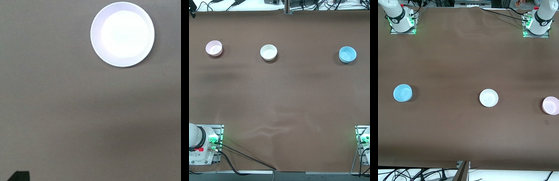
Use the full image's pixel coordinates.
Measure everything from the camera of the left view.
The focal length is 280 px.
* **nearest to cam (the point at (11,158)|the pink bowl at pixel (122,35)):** The pink bowl at pixel (122,35).
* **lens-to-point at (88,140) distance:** 60.9 cm.
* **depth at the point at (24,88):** 61.4 cm.
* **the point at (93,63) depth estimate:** 57.2 cm.
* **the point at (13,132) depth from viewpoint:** 64.1 cm.
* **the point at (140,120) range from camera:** 57.6 cm.
